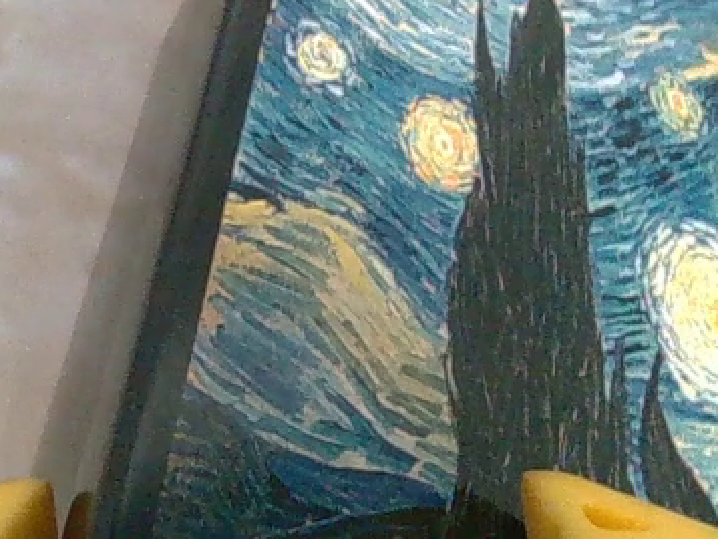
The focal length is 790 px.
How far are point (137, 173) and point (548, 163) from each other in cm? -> About 10.0 centimeters
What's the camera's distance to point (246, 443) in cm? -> About 8.5 centimeters
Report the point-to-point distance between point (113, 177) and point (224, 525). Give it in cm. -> About 11.7 centimeters
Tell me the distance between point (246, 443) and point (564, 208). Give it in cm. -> About 6.3 centimeters
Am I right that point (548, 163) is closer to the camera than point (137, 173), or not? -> Yep
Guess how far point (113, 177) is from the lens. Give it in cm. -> About 17.9 centimeters
